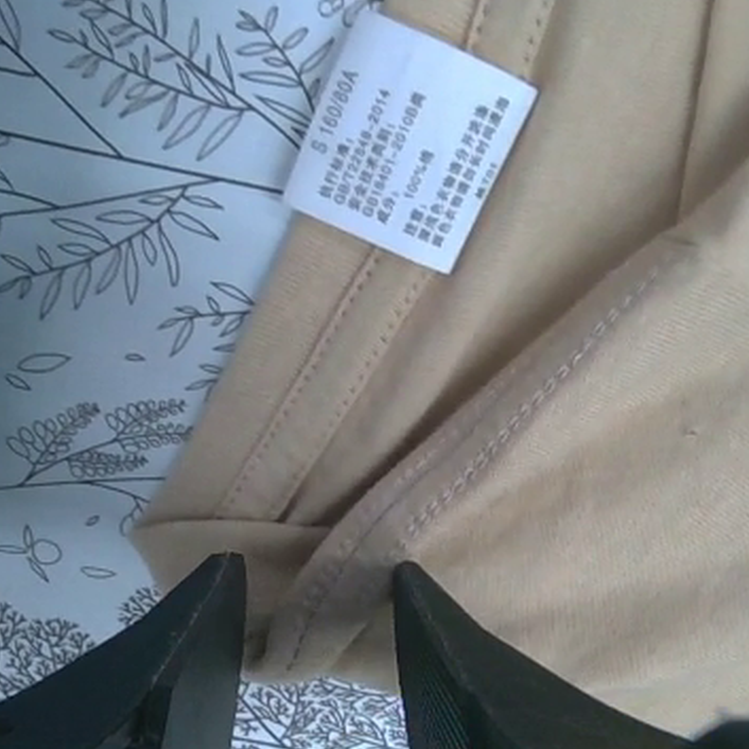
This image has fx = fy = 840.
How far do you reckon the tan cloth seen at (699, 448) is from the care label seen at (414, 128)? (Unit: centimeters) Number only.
8.0
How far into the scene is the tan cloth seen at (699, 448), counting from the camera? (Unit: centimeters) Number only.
15.6
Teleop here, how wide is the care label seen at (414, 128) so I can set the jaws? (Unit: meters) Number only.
0.030
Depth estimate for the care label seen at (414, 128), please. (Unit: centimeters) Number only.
12.8
